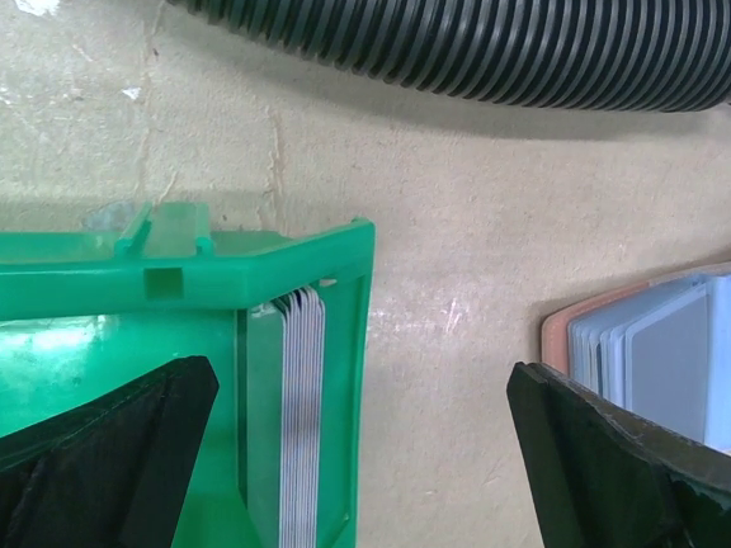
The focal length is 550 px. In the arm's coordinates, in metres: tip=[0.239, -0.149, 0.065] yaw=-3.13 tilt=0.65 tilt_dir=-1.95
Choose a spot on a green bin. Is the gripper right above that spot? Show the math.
Green bin: pixel (33, 291)
Where the gripper would land: (343, 346)
Gap right in the image ~ -0.074 m
Gap up in the image ~ 0.029 m
Image right, in the arm's axes = (cos(yaw), sin(yaw)) = (cos(-3.13), sin(-3.13)) = (-1.000, -0.012)
Image up, in the arm's axes = (-sin(yaw), cos(yaw)) = (0.012, -1.000)
Move = gap right * image right + gap up * image up = -0.074 * (-1.000, -0.012) + 0.029 * (0.012, -1.000) = (0.074, -0.028) m
Goal = tip + move = (0.239, -0.149) + (0.074, -0.028) = (0.313, -0.177) m
Length of the move = sqrt(0.074**2 + (-0.028)**2) = 0.079 m
Lined up (within 0.02 m)? 0.079 >= 0.02, so no
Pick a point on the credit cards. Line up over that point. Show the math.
Credit cards: pixel (297, 437)
Where the gripper would land: (343, 346)
Gap right in the image ~ -0.017 m
Gap up in the image ~ -0.019 m
Image right, in the arm's axes = (cos(yaw), sin(yaw)) = (cos(-3.13), sin(-3.13)) = (-1.000, -0.012)
Image up, in the arm's axes = (-sin(yaw), cos(yaw)) = (0.012, -1.000)
Move = gap right * image right + gap up * image up = -0.017 * (-1.000, -0.012) + (-0.019) * (0.012, -1.000) = (0.017, 0.019) m
Goal = tip + move = (0.239, -0.149) + (0.017, 0.019) = (0.256, -0.130) m
Length of the move = sqrt(0.017**2 + 0.019**2) = 0.025 m
Lined up already (within 0.02 m)? 0.025 >= 0.02, so no
